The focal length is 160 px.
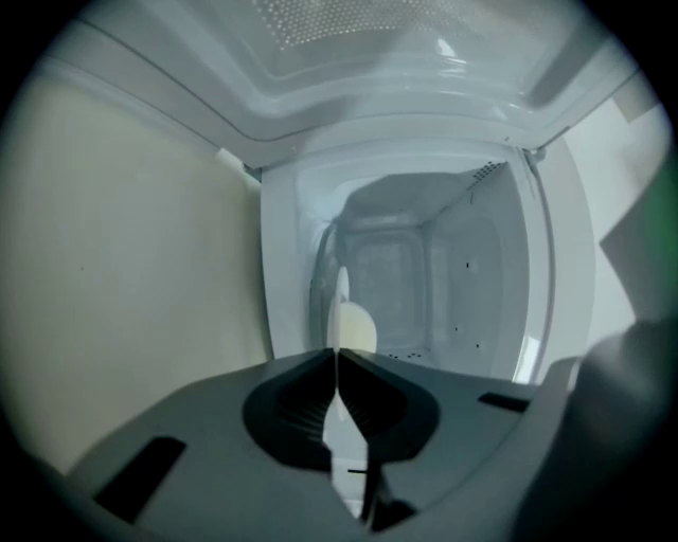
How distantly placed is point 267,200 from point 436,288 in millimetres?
297

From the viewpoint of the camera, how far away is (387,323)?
31.7cm

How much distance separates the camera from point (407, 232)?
314 millimetres

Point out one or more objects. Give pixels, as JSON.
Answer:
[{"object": "bun", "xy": [360, 330]}]

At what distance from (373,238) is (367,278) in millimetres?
84

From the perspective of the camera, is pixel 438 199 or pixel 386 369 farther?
pixel 438 199

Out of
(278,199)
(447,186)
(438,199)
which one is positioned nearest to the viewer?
(278,199)

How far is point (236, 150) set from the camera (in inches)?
3.35

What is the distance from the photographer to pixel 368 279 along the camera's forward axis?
12.72 inches

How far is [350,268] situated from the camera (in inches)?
12.86

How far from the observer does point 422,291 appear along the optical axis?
0.31m

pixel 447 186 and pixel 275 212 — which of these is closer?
pixel 275 212

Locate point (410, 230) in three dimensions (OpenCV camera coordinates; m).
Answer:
(0.148, -0.084, 0.312)

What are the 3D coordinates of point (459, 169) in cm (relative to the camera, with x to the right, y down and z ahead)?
(10.3, -8.7, 10.5)

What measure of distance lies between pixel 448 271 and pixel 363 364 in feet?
0.75

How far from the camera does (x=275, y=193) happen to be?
11.7cm

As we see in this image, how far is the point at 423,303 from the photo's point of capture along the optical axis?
30.6cm

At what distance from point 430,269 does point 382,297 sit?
0.11 metres
